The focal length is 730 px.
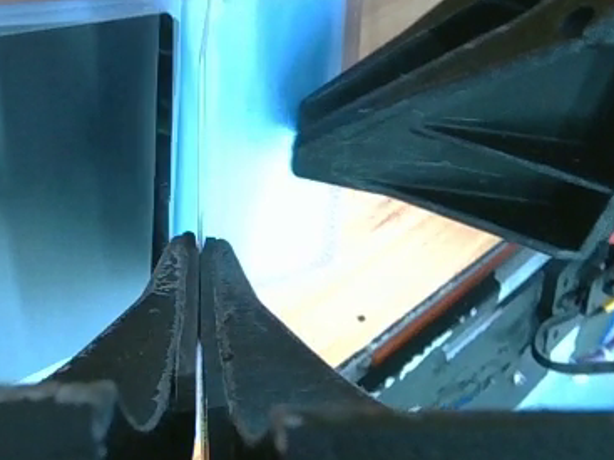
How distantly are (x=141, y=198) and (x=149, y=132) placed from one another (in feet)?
0.059

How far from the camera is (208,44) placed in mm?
187

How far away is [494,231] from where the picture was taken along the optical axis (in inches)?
7.99

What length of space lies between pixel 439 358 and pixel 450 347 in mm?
10

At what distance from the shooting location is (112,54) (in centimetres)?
16.4

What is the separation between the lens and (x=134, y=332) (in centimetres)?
9.3

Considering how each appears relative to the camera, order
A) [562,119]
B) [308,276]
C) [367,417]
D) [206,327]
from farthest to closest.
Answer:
[308,276]
[562,119]
[206,327]
[367,417]

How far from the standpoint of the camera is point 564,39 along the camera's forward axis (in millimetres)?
161

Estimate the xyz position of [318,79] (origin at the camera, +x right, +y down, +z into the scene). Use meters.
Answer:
(0.003, -0.047, 0.225)

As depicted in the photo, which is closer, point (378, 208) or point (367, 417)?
point (367, 417)

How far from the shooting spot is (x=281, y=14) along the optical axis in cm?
20.3

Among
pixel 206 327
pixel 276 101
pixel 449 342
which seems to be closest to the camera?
pixel 206 327

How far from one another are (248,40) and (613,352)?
1.642ft

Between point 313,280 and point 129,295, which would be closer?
point 129,295

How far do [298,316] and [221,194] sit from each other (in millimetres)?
79

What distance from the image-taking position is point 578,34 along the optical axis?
0.160 m

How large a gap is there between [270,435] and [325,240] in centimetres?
22.8

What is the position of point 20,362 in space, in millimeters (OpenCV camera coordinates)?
(-73, 34, 179)

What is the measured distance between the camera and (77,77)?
0.524 ft

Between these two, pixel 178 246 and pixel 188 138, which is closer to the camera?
pixel 178 246

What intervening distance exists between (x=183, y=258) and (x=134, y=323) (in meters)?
0.031

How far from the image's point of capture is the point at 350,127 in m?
0.191

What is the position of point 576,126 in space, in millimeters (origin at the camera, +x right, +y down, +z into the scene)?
(66, -26, 187)
